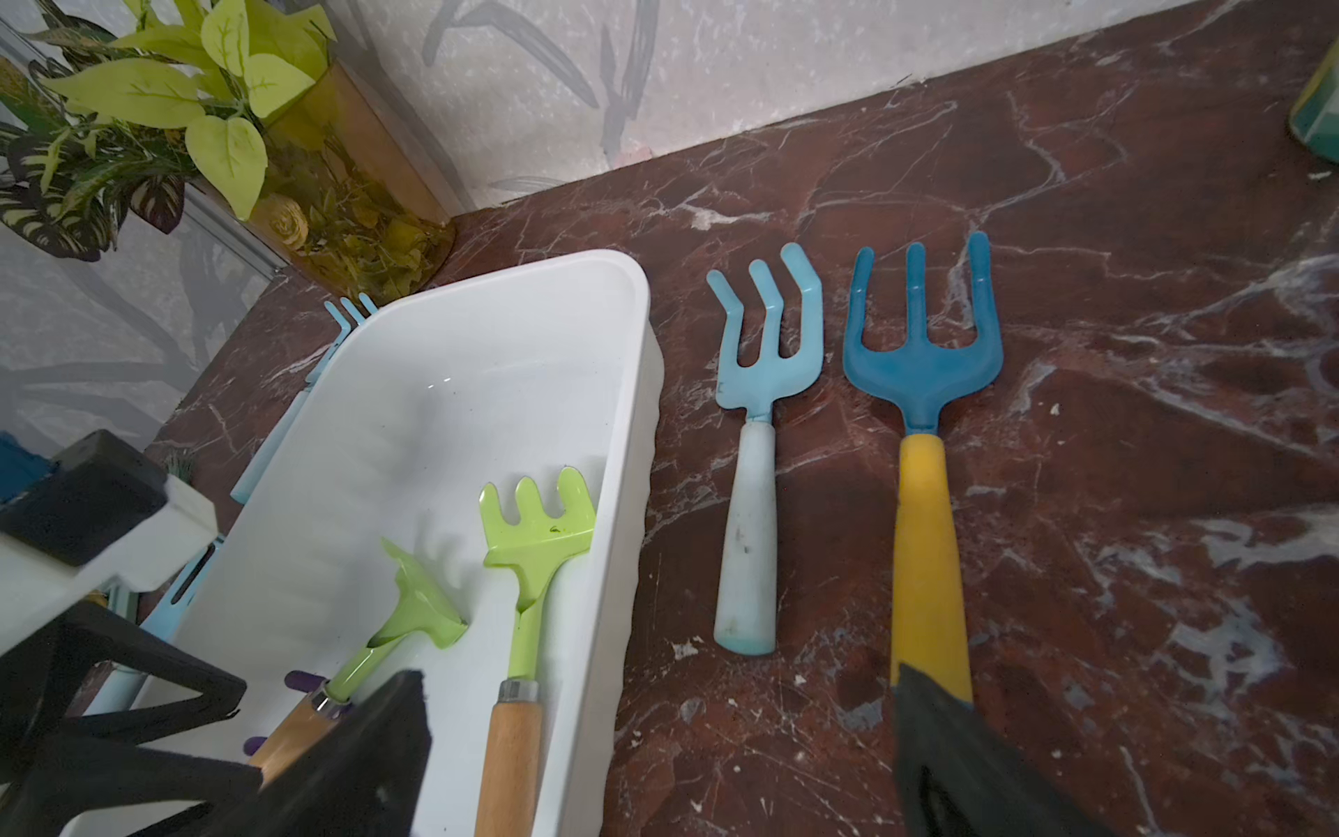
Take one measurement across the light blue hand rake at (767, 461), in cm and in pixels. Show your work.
Physical size ~ 20.2 cm
Endpoints: (764, 262), (771, 650)
Apparent size = sqrt((771 - 764)**2 + (650 - 262)**2) = 388 px
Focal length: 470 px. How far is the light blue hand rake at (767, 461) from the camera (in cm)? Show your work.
Distance = focal length * physical size / apparent size = 470 * 20.2 / 388 = 24.5 cm
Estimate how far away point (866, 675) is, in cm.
18.9
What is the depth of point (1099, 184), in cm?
25.8
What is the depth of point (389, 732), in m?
0.082
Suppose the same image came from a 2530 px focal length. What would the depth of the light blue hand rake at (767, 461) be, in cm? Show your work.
Distance = focal length * physical size / apparent size = 2530 * 20.2 / 388 = 131.7 cm
